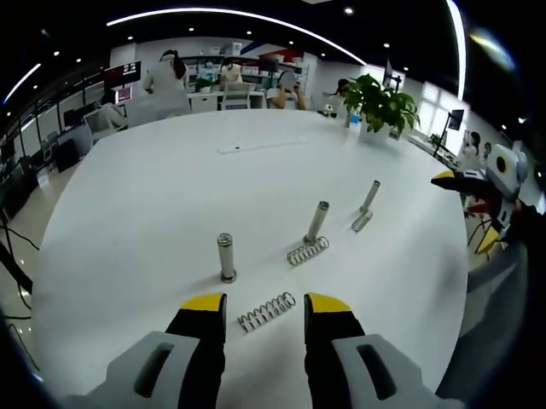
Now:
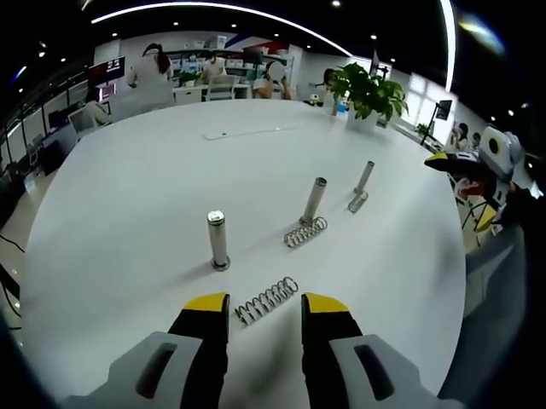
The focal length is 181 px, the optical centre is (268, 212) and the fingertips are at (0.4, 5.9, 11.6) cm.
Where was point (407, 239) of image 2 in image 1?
[409, 257]
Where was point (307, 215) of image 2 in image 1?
[311, 234]
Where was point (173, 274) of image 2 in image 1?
[180, 284]
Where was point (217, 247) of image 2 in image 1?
[225, 262]
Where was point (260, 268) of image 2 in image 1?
[263, 283]
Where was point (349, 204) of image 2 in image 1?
[353, 223]
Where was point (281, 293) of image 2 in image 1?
[280, 306]
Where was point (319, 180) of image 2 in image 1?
[322, 204]
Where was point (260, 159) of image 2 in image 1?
[271, 175]
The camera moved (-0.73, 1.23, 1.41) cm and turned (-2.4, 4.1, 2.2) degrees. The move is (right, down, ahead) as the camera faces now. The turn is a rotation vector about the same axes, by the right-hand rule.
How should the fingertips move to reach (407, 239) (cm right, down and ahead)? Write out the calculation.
Same point in image 1: (409, 257)
Lens distortion: too large to triangulate
Estimated depth ≈ 20.6 cm
Right of the camera ≈ 20.3 cm
Down from the camera ≈ 3.9 cm
Offset = (right, down, depth) - fingertips = (20.3, 3.9, 20.6) - (0.4, 5.9, 11.6) = (19.9, -2.0, 9.0) cm
Would the fingertips close on that exact spot? no
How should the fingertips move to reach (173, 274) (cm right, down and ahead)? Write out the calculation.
Same point in image 1: (180, 284)
Lens distortion: too large to triangulate
Estimated depth ≈ 13.6 cm
Right of the camera ≈ -8.3 cm
Down from the camera ≈ 5.5 cm
Offset = (right, down, depth) - fingertips = (-8.3, 5.5, 13.6) - (0.4, 5.9, 11.6) = (-8.7, -0.4, 2.0) cm
Would the fingertips close on that exact spot? no
